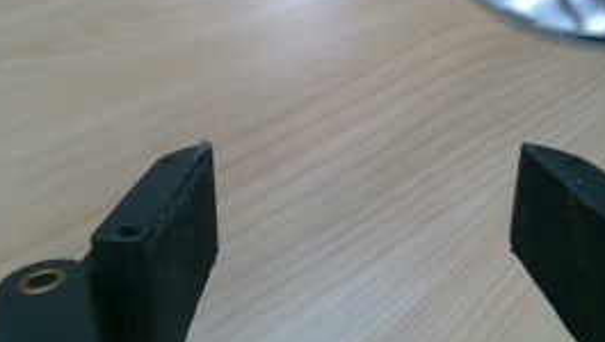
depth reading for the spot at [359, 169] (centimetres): 20.6
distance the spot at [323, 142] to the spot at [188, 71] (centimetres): 7.5
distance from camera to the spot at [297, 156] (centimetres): 20.9
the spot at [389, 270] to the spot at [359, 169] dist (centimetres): 4.5
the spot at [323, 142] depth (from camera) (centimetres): 21.3
